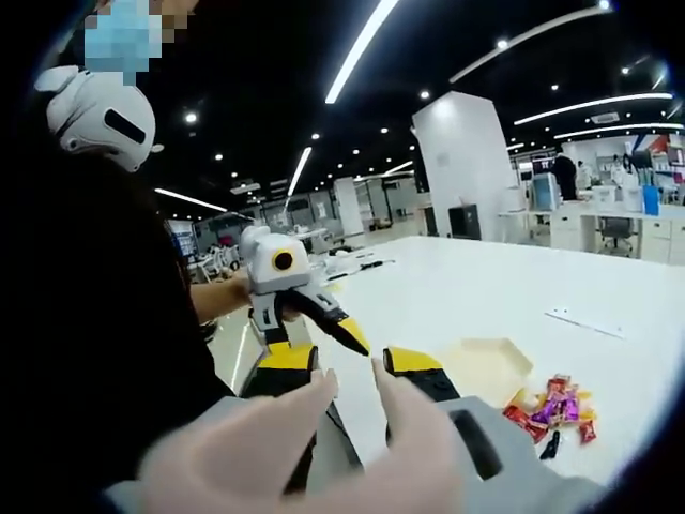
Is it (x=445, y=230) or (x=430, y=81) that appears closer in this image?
(x=430, y=81)

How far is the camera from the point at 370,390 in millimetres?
400

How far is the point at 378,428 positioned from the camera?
0.298 metres

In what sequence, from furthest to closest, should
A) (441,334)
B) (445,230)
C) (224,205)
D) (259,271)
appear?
(224,205), (445,230), (441,334), (259,271)

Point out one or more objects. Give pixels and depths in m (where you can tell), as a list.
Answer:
- container (487,362): 0.364 m
- sweets (551,407)

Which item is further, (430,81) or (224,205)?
(224,205)

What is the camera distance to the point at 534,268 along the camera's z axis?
69.3cm

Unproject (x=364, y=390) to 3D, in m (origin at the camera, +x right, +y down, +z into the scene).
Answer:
(0.035, 0.282, 0.405)

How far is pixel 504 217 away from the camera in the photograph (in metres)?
2.575

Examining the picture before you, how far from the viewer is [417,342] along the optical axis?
1.728 ft

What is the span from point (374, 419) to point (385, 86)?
2.992 m

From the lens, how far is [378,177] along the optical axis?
5.005m

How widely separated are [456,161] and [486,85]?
138.7cm

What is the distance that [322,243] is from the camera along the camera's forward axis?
5448 mm

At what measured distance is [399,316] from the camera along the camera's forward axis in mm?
688

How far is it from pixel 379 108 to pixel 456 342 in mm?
3214

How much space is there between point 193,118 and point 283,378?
298.0cm

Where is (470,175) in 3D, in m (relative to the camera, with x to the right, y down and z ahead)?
(1.588, -1.007, 2.510)
